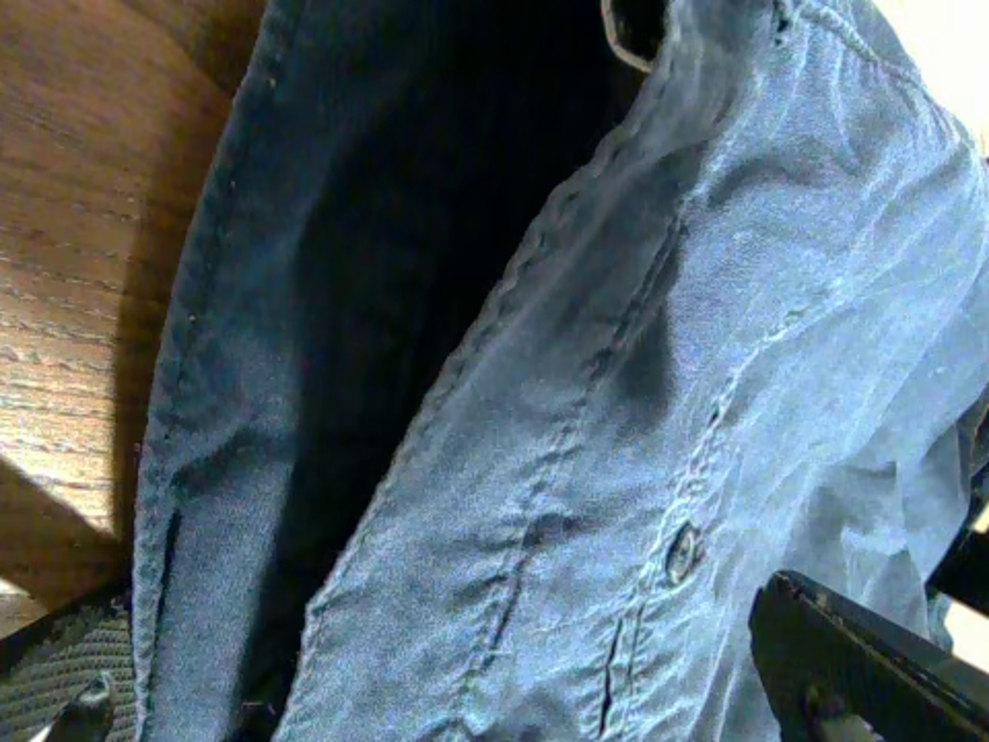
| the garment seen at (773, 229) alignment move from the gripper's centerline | 6 centimetres right, then 4 centimetres up |
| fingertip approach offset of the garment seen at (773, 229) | 5 centimetres |
